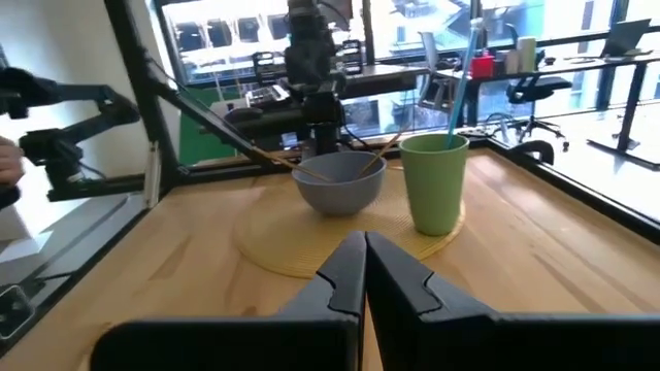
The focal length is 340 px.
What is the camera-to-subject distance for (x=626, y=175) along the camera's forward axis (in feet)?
8.14

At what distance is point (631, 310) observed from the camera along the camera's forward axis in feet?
1.00

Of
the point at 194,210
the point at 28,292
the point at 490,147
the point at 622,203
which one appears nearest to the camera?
the point at 28,292

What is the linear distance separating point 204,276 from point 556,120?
4.16 meters

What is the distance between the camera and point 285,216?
1.787 feet

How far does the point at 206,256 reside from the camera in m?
0.47

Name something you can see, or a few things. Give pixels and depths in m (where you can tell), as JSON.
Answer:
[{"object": "green cup", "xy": [433, 183], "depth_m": 0.408}, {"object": "grey-blue bowl", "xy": [339, 183]}]

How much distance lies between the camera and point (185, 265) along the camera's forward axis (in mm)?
450

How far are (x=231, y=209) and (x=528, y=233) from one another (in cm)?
46.8

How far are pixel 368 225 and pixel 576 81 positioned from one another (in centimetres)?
410.2

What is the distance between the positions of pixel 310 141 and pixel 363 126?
281.9 centimetres

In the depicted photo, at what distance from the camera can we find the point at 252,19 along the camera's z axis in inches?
125.95

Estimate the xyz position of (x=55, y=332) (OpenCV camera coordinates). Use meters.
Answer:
(-0.303, 0.157, 0.357)

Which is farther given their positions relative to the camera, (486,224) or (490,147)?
(490,147)

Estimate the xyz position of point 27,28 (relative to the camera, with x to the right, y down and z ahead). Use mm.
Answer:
(-2367, -1215, 2546)

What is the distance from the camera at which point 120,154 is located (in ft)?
10.66

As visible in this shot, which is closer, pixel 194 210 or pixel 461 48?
pixel 194 210

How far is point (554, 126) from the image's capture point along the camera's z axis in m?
3.39
